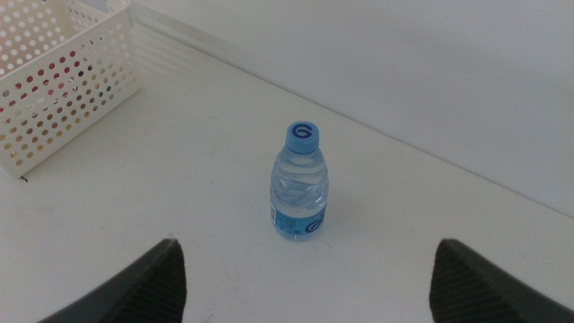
**Question:** Along the approach vector, what's the offset from the TCP to the bottle?
Options: 27.3 cm | 13.9 cm | 7.1 cm | 53.6 cm
**Answer:** 27.3 cm

